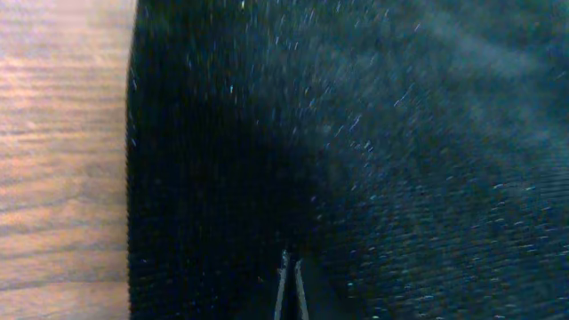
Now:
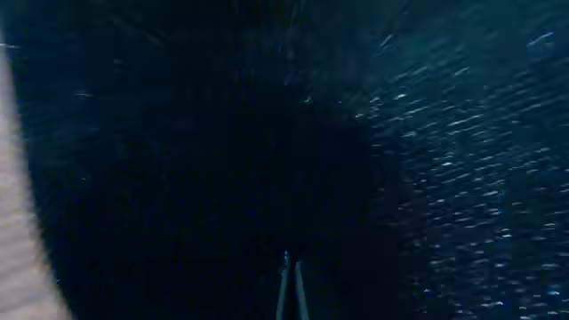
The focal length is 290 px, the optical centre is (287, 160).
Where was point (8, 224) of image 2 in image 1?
[46, 136]
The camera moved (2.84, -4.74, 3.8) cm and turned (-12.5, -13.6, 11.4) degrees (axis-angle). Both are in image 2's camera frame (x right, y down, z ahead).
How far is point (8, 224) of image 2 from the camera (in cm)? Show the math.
Same point in image 1: (46, 136)
Lens distortion: small
Without the rotation = (46, 136) rotated by (12.5, 13.6, -11.4) degrees = (135, 116)
Parallax in x = 135 - 8 = 127 px
Pixels from centre = 135 - 287 = -152 px
Depth = (focal length * move right - pixels from centre * move ahead) / parallax = (290 * 2.84 - (-152) * 3.8) / 127 = (823.6 - (-577.6)) / 127 = 1401.2 / 127 = 11.0 cm
